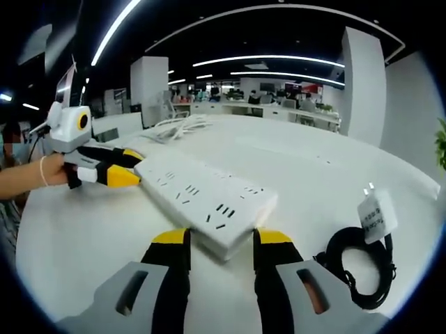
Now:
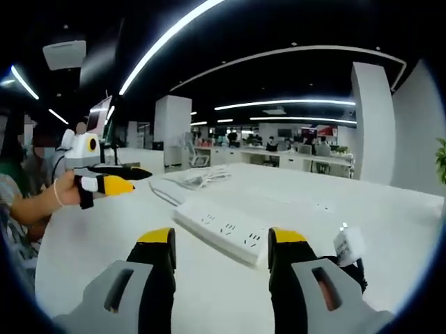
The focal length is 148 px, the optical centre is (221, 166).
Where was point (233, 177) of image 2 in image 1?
[213, 127]
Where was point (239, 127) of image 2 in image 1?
[219, 82]
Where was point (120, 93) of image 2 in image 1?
[93, 64]
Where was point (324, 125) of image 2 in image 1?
[309, 82]
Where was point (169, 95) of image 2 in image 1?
[144, 56]
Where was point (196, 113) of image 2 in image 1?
[173, 71]
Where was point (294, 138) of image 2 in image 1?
[277, 93]
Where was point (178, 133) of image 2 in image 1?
[155, 93]
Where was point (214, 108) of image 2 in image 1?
[193, 65]
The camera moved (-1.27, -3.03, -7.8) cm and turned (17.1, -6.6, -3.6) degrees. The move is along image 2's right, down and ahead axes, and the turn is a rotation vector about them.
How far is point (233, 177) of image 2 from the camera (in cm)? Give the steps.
Same point in image 1: (213, 127)
Lens distortion: small
With the camera's turn undone = (213, 127) rotated by (-17.1, 6.6, 3.6) degrees = (231, 172)
Disparity in y = 172 − 177 = -5 px, too small to triangulate
Estimated depth ≈ 68.2 cm
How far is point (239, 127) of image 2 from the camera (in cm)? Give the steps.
Same point in image 1: (219, 82)
Lens distortion: too large to triangulate
Estimated depth ≈ 483.3 cm
